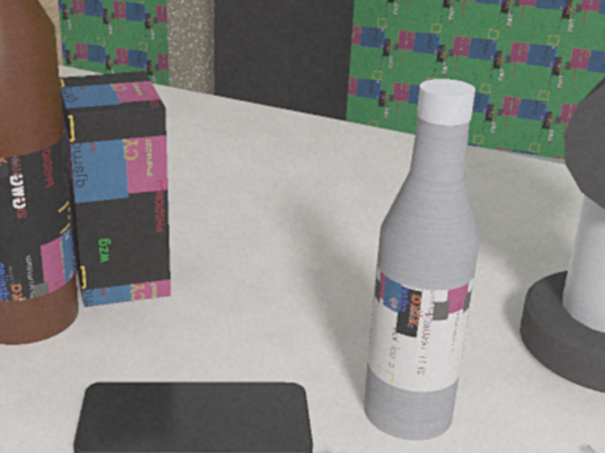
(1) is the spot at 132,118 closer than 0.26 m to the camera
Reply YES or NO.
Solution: NO.
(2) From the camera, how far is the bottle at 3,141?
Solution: 0.572 m.
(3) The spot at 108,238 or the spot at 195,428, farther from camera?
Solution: The spot at 108,238.
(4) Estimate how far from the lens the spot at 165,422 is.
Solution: 0.568 m.
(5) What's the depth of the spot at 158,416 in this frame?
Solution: 0.572 m.
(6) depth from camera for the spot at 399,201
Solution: 0.527 m.
